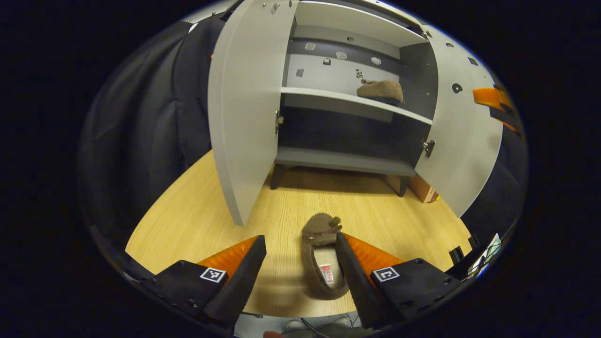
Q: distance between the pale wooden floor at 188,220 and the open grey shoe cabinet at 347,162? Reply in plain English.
~49.0 centimeters
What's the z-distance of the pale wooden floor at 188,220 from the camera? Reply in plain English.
About 30.5 centimeters.
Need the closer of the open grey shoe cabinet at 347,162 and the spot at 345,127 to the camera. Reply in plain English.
The open grey shoe cabinet at 347,162 is closer.
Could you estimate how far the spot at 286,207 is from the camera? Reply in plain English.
About 41.2 centimeters.
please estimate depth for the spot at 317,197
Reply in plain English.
Depth: 45.8 centimeters.
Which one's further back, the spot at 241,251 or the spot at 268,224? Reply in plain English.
The spot at 268,224, I'd say.
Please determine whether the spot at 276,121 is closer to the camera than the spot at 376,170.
yes
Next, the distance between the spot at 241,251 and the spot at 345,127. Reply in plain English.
About 64.1 centimeters apart.
